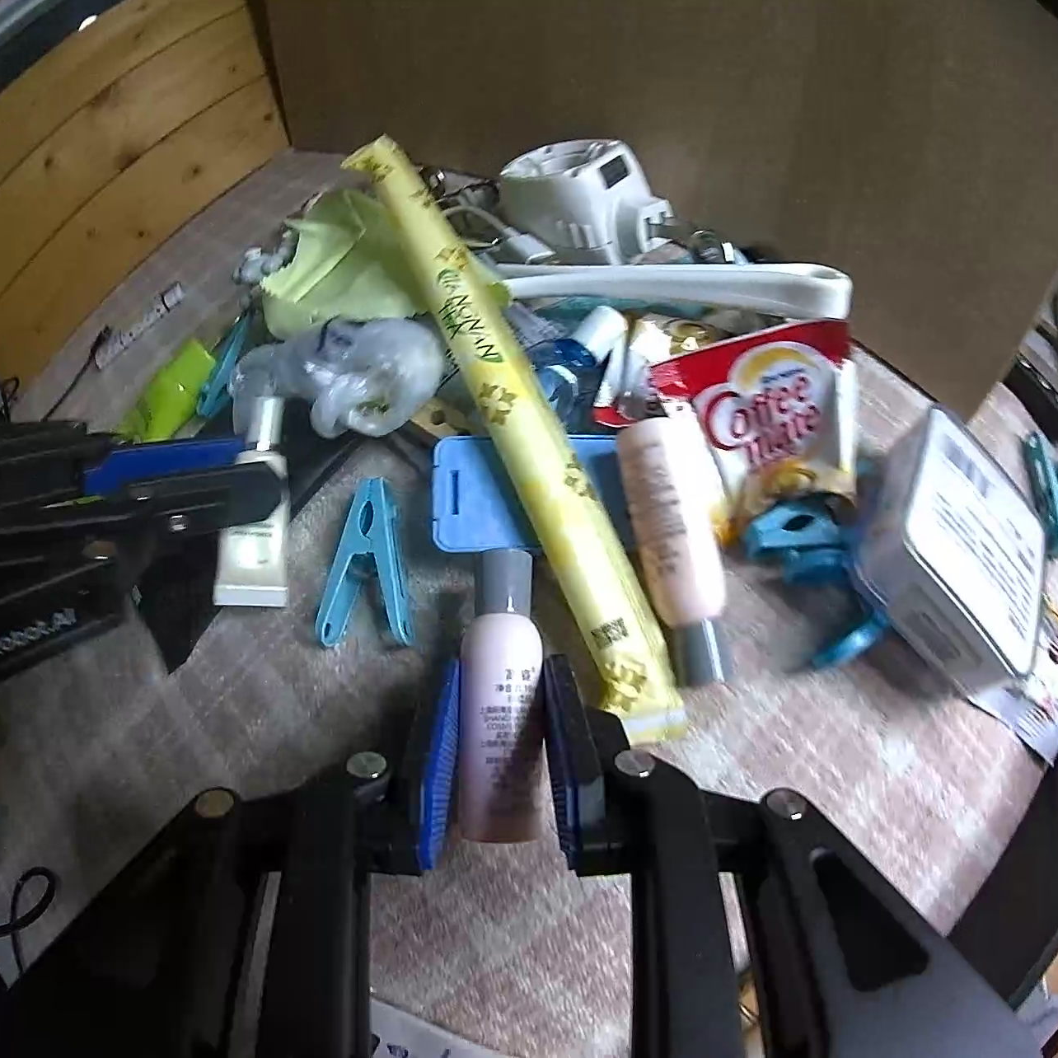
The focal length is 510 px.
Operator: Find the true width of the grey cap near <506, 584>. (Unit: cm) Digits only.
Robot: 1.4
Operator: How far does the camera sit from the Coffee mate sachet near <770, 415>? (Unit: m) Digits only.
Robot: 0.130
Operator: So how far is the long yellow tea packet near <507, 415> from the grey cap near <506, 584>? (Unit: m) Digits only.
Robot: 0.048
